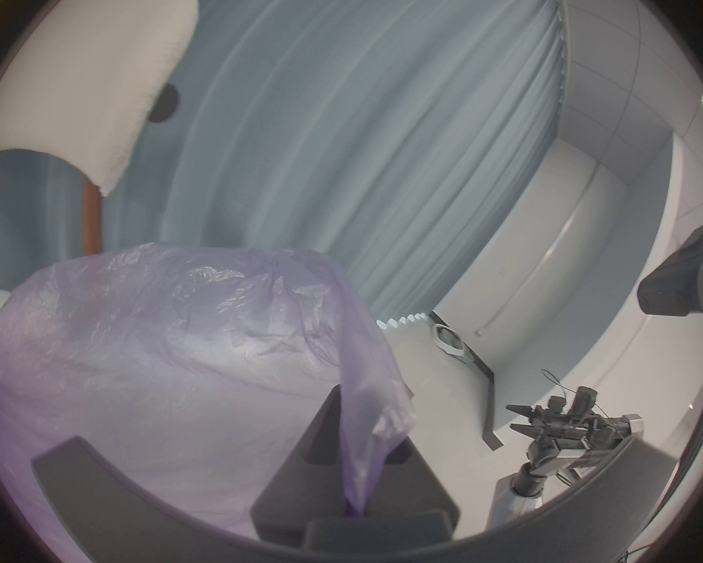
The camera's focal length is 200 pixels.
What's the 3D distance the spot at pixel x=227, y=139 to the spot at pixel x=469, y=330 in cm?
250 cm
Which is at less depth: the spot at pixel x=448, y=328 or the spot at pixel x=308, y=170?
the spot at pixel x=308, y=170
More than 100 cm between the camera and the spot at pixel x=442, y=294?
yes
